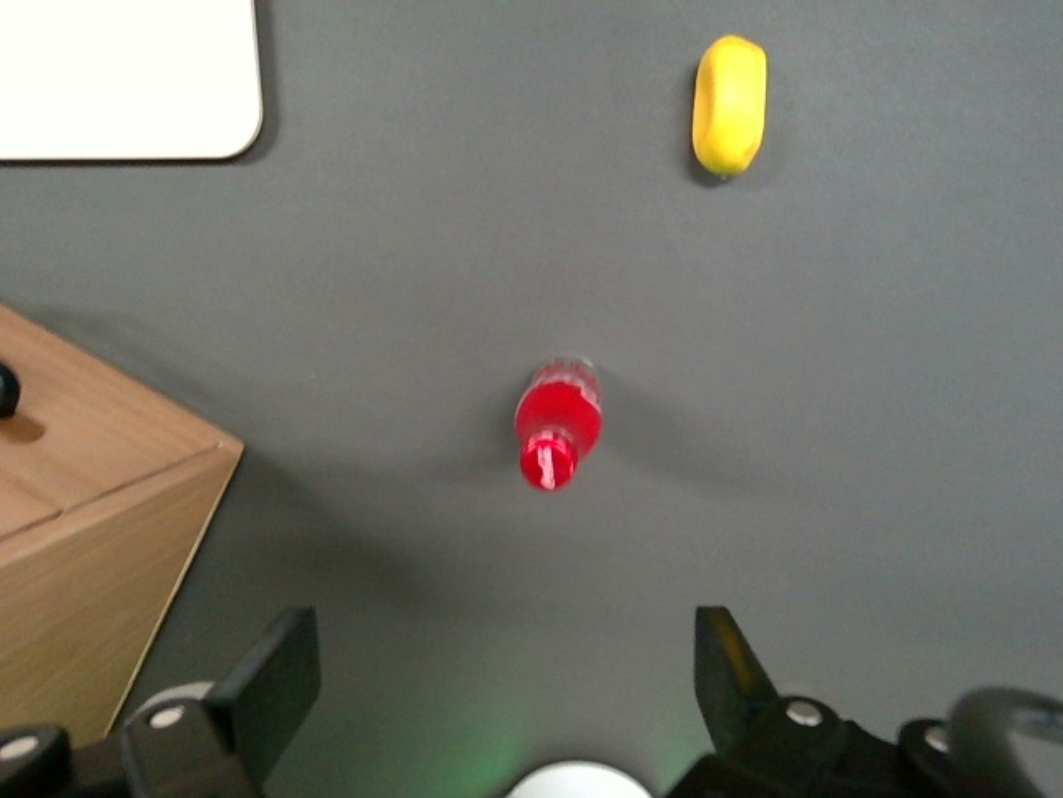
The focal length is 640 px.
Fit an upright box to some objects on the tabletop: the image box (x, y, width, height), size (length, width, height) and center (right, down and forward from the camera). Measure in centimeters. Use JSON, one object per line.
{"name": "red bottle", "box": [515, 357, 86, 133], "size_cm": [4.6, 4.2, 18.6], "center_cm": [1.9, 0.4, 39.7]}

